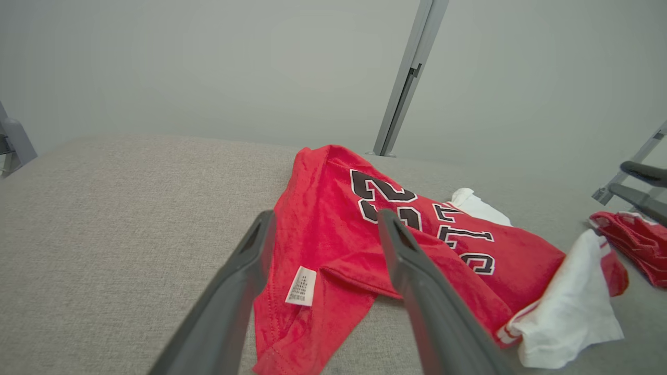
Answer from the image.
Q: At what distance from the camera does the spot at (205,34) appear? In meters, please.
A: The spot at (205,34) sits about 0.550m away.
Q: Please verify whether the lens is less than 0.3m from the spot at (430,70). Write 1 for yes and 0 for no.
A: 0
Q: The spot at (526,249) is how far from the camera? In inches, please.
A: Looks like 10.2in.
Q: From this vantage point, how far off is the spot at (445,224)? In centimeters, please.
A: The depth is 27.4cm.
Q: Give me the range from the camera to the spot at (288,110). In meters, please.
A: Maybe 0.679m.
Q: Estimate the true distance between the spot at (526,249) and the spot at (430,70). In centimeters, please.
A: Roughly 55.9cm in a straight line.
